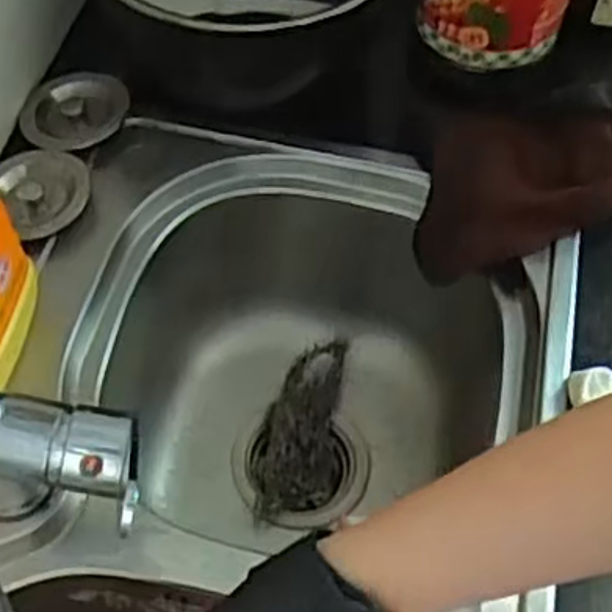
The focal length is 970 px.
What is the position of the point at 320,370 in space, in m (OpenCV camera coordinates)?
(0.010, 0.052, 0.804)

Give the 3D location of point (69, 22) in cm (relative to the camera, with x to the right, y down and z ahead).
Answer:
(-20.1, -24.0, 80.0)

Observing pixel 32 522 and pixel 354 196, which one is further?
pixel 354 196

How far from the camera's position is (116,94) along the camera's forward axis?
29.02 inches

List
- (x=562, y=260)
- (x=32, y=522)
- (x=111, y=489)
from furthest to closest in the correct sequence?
(x=562, y=260), (x=32, y=522), (x=111, y=489)

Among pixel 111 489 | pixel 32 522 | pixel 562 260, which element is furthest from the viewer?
pixel 562 260

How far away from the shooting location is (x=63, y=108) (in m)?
0.717

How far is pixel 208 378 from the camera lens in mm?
815

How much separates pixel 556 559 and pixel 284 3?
0.482m

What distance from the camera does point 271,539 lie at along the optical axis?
761mm

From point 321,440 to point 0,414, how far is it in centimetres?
33.8

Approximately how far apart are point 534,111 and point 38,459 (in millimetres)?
412

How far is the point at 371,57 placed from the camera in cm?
76.4

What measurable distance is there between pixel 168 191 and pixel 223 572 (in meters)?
0.267

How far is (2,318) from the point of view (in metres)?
0.557

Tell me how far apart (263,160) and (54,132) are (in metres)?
0.156

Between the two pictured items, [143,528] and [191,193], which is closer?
[143,528]

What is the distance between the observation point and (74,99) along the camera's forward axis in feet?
2.362

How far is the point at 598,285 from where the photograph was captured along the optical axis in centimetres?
67.2

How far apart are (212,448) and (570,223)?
331mm

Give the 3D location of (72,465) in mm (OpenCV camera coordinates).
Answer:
(-119, 81, 492)

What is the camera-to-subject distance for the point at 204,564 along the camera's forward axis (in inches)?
22.10

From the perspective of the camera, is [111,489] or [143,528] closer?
[111,489]
